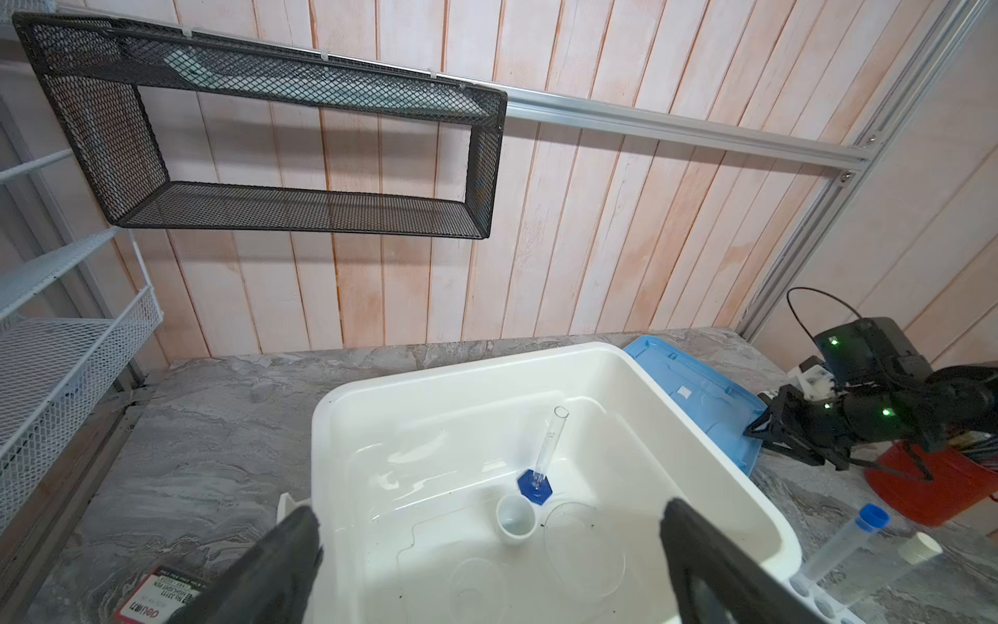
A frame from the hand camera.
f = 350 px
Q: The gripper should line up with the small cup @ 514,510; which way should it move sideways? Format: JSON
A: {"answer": "right"}
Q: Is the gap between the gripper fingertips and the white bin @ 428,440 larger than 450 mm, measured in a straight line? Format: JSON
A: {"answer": false}
